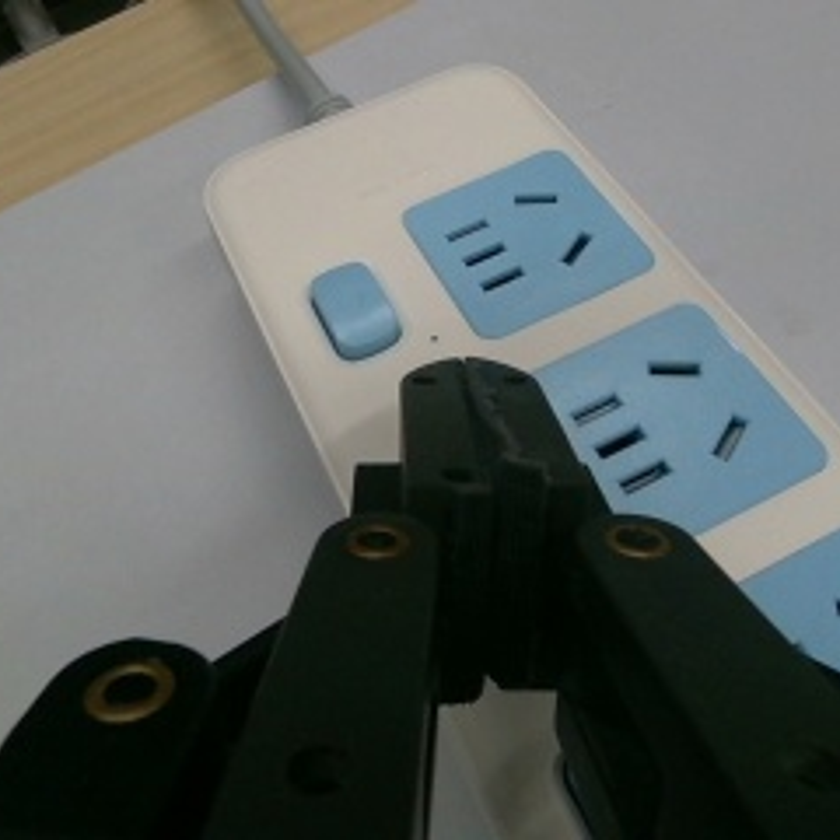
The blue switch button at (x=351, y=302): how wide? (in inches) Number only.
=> 0.4
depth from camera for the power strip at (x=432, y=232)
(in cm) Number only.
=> 13.8
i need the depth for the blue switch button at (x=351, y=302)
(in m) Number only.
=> 0.130
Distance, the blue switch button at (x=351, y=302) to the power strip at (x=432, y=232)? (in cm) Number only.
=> 2.1
